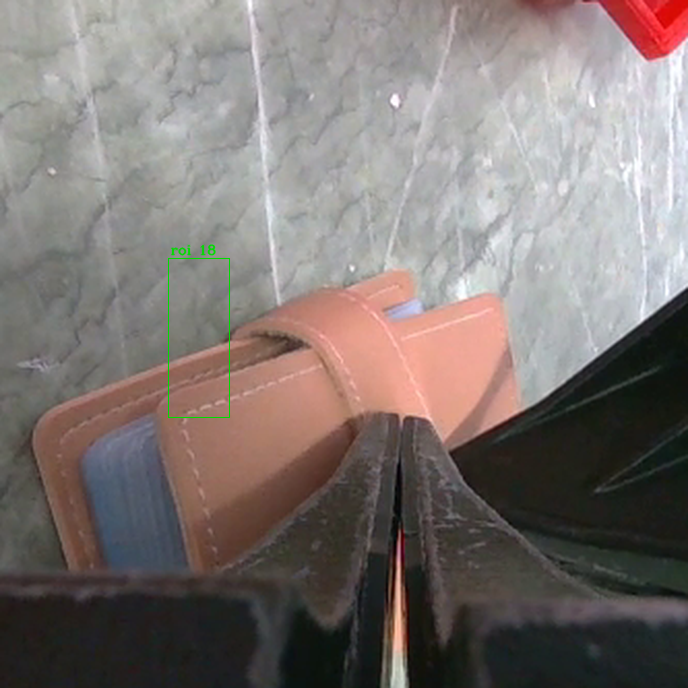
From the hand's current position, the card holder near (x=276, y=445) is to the left.
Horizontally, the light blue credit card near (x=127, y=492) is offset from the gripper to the left.
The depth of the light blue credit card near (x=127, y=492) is 12.3 cm.
